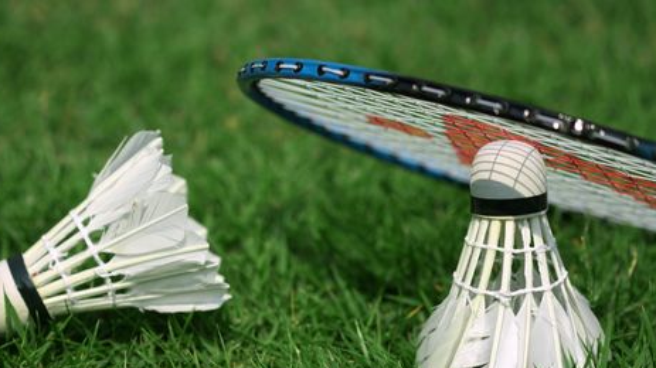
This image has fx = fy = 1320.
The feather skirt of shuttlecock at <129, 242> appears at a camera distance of forty-seven centimetres.
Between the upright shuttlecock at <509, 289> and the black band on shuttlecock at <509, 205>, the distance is three centimetres.
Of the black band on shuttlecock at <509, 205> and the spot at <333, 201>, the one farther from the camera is the spot at <333, 201>.
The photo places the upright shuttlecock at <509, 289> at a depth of forty-four centimetres.
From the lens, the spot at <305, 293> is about fifty-three centimetres away.
